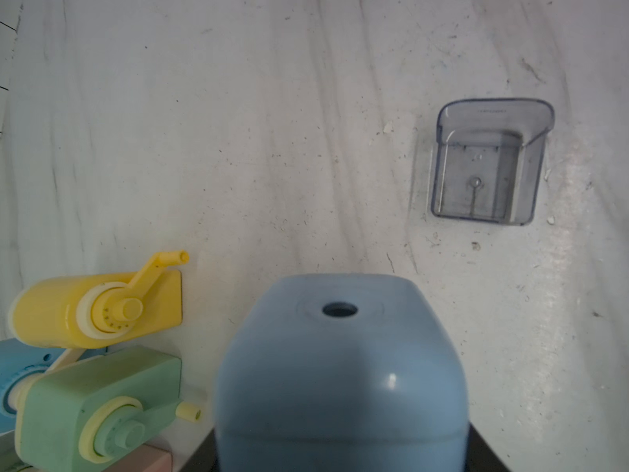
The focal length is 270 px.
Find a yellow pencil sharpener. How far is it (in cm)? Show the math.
Pixel: (92, 312)
Edges: (95, 275), (111, 344)
Size in pixels = √((111 − 95)² + (344 − 275)²) = 71 px
Actual size ≈ 4.4 cm
Distance from the camera = focal length × actual size / size in pixels = 270 × 4.4 / 71 = 16.7 cm
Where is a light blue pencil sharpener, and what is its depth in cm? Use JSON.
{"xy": [341, 392], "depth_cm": 4.4}
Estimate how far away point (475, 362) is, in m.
0.163
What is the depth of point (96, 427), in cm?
16.4
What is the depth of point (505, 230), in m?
0.162
